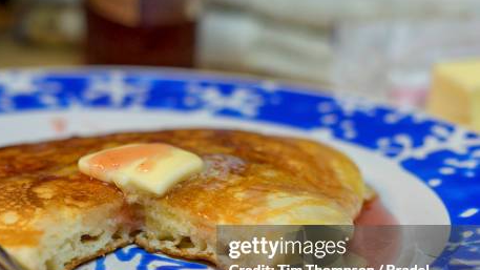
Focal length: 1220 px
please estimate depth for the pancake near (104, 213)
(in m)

0.396

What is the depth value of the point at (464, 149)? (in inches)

18.0

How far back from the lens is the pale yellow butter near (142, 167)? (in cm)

39.9

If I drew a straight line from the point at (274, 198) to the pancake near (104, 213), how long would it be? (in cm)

5.5

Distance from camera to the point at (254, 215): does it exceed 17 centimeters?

yes

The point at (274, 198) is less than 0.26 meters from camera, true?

no

